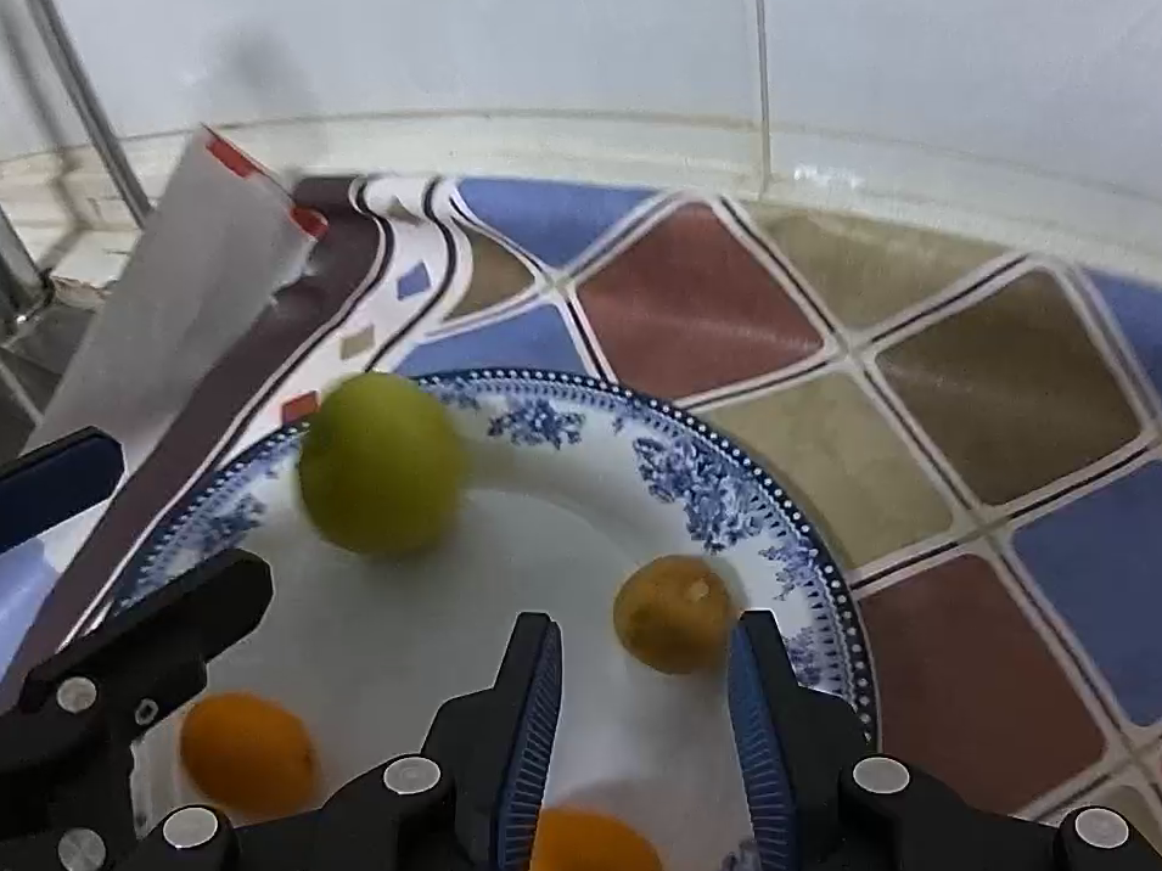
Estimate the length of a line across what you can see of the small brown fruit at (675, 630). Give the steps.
Physical size: about 2.8 cm
Edge pixels: (675, 555), (675, 674)
Size in the image = 674 - 555 = 119 px
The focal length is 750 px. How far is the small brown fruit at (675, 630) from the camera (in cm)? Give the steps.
Depth = focal length * physical size / size in the image = 750 * 2.8 / 119 = 17.6 cm
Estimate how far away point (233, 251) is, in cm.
27.4
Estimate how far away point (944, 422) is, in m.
0.214
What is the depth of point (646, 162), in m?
0.247
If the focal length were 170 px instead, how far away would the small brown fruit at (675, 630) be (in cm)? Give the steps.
Depth = focal length * physical size / size in the image = 170 * 2.8 / 119 = 4.0 cm
